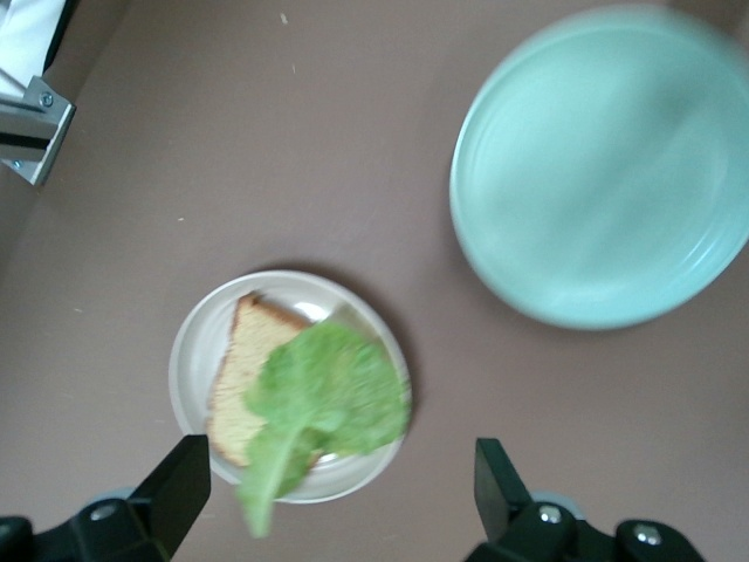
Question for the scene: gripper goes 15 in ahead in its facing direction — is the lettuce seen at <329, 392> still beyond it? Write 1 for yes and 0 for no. 0
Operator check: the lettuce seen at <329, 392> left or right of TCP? left
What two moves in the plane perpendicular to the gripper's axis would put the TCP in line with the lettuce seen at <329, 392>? left 0.9 in, down 1.7 in
